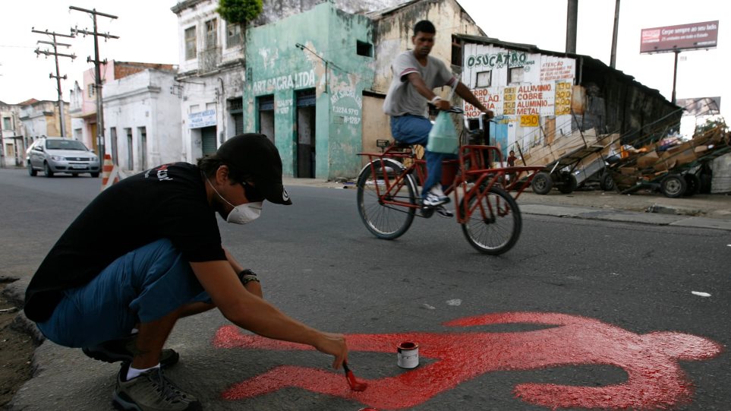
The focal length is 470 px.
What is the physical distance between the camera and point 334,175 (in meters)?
19.3

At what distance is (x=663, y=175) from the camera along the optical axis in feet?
33.2

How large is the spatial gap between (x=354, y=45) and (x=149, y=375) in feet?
64.3

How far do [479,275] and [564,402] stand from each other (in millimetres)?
1778

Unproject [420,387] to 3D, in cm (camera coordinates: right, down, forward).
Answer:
(22, 72, 188)

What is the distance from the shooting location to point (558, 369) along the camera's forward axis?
1990mm

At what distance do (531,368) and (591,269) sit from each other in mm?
1888

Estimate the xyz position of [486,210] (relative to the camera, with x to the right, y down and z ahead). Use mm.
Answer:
(1056, 46, 4145)

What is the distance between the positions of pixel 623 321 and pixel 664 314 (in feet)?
0.95

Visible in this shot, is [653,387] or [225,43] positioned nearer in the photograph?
[653,387]

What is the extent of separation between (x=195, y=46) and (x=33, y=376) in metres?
26.2

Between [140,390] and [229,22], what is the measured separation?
23115mm

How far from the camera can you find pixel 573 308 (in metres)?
2.74

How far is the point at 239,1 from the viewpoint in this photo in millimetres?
21328

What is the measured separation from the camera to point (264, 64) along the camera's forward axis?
2128cm

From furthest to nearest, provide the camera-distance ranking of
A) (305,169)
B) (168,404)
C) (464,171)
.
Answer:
(305,169) > (464,171) > (168,404)

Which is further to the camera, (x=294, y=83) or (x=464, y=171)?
(x=294, y=83)

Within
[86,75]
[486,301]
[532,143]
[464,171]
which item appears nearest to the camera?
[486,301]

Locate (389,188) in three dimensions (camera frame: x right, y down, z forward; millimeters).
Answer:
(257, -177, 5020)

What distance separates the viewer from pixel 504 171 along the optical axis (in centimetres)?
386

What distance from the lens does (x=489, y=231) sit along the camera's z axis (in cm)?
420

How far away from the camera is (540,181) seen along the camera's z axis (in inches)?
431

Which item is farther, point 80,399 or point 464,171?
point 464,171
